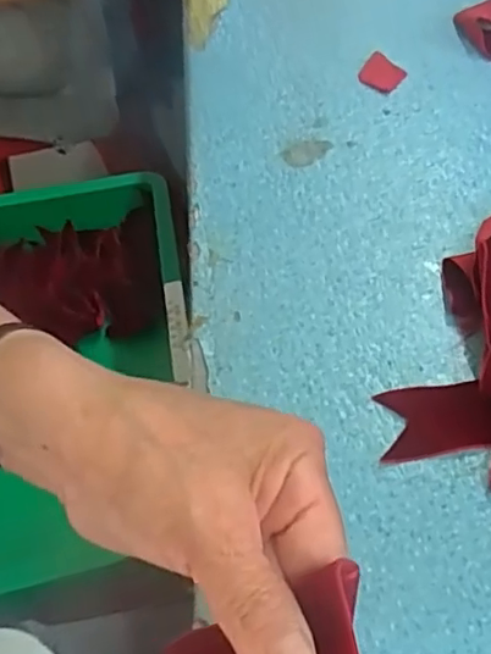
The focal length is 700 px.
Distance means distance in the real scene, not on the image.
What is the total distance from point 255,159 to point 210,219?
0.062 meters

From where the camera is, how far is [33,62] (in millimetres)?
817

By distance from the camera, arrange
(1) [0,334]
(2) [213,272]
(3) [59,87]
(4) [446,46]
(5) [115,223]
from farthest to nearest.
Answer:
(3) [59,87]
(5) [115,223]
(4) [446,46]
(2) [213,272]
(1) [0,334]

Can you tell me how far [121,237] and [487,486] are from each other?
500mm

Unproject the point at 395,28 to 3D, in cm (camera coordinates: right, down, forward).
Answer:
(12.5, -25.2, 55.2)

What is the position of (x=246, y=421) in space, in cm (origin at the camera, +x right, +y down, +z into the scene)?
(0.1, 3.0, 23.8)

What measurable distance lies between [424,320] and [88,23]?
585mm

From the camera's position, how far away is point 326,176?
464 mm

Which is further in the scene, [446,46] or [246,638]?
[446,46]

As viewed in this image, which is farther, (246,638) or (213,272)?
(213,272)

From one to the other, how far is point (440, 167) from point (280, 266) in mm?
139

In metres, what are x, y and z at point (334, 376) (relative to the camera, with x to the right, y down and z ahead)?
(0.049, 0.026, 0.381)

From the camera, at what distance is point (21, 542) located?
515 mm

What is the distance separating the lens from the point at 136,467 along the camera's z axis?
22.2 cm

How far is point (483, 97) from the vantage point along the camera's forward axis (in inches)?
19.35

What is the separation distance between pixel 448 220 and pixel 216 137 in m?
0.178

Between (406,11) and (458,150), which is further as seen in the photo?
(406,11)

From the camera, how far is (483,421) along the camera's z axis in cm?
34.6

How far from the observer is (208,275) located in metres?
0.427

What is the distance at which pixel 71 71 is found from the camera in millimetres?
831

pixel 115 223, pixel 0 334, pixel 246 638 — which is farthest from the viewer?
pixel 115 223

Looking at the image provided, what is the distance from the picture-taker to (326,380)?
0.381 m

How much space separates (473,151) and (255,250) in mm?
173
